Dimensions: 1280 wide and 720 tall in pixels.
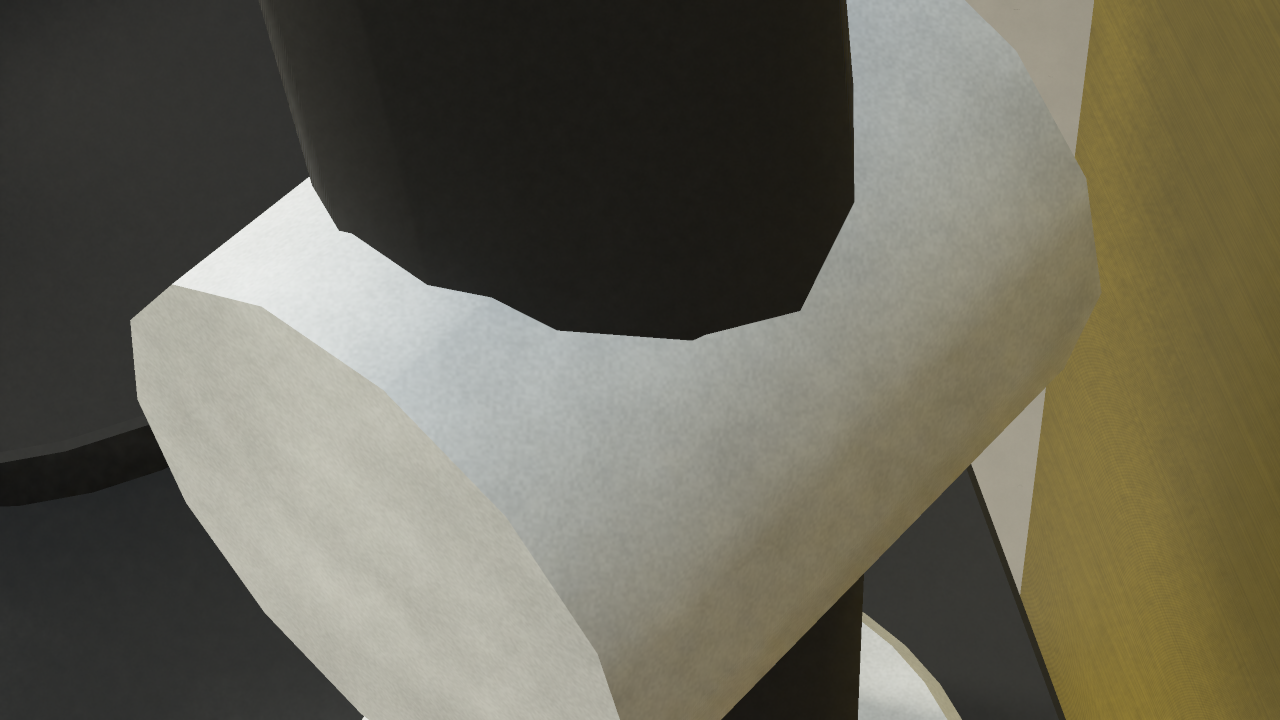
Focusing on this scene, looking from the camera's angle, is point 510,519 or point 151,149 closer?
point 510,519

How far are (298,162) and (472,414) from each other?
34.5 centimetres

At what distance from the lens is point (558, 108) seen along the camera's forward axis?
1.000 feet

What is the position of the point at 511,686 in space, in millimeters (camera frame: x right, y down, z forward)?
(-18, 45, 353)

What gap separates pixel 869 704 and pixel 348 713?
118 millimetres

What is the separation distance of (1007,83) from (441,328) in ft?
0.310

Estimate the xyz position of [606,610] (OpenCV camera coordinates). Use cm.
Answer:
(-0.4, 3.2, 32.7)

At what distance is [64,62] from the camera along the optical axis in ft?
2.245

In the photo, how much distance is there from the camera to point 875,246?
35.3 cm

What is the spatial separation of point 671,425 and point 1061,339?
0.269ft

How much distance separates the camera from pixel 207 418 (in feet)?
1.213

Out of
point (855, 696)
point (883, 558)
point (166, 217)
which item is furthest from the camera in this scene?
point (166, 217)

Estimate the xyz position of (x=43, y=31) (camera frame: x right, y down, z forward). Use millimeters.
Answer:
(-161, -88, 692)

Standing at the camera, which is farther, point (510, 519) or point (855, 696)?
point (855, 696)

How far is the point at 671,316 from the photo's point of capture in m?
0.332

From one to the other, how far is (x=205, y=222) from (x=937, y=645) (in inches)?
8.51

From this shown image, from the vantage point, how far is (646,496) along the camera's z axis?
1.085 feet

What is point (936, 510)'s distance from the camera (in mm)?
583

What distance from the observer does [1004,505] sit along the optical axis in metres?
1.671

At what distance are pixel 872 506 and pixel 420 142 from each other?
0.297 feet

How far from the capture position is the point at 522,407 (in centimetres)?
32.5

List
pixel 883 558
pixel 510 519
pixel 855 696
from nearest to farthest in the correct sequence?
pixel 510 519 < pixel 855 696 < pixel 883 558
